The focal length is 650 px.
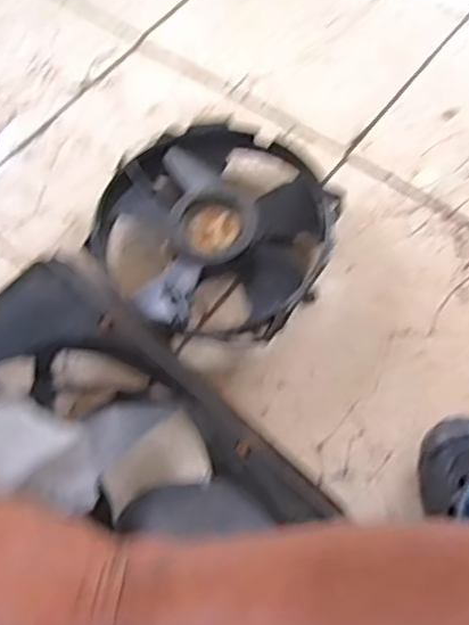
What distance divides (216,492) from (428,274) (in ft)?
1.245

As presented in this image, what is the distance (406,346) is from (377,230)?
6.49 inches

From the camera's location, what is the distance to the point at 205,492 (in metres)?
0.674

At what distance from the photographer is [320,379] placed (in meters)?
0.776

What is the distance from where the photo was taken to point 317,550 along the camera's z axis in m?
0.316

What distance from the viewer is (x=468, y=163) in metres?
0.887

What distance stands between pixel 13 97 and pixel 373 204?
568 millimetres

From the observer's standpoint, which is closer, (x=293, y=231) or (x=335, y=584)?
(x=335, y=584)

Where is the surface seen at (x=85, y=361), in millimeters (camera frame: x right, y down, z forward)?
(-178, 58, 789)

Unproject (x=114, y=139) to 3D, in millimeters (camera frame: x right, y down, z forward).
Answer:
(-175, -253, 934)

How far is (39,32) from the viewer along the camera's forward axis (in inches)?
39.98

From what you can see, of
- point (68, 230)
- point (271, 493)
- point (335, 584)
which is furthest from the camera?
point (68, 230)

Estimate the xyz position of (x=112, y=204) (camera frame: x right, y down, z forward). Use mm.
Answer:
(-157, -139, 826)

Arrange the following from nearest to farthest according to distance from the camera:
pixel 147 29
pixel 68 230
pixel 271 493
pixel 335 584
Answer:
1. pixel 335 584
2. pixel 271 493
3. pixel 68 230
4. pixel 147 29

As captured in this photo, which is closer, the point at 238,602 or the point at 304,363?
the point at 238,602

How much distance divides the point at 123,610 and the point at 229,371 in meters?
0.442

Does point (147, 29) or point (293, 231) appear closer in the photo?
point (293, 231)

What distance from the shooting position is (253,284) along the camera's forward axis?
2.612 feet

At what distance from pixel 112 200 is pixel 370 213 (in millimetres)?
341

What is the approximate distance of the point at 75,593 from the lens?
345mm

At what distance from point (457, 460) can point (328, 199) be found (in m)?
0.333

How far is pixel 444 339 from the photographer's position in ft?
2.595

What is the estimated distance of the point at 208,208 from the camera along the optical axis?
830mm
